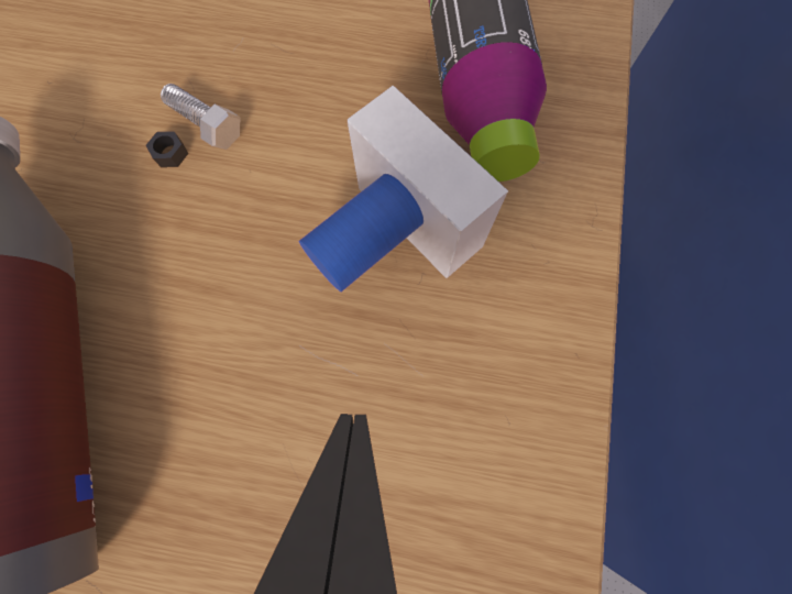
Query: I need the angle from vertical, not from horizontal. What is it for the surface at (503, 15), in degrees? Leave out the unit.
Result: 83
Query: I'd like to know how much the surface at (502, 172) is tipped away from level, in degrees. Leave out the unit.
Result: 90
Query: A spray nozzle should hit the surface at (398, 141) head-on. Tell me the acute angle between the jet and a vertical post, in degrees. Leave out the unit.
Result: 0
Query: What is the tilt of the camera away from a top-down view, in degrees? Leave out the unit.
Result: 17
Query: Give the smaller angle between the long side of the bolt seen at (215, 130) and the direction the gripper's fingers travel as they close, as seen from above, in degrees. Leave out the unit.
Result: 35
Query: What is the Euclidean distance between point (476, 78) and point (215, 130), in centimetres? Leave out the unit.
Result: 12.9
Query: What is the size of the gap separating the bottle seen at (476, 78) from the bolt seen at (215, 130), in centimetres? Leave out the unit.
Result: 10.5
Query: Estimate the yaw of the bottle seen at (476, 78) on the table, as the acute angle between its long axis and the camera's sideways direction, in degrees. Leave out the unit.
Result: 85
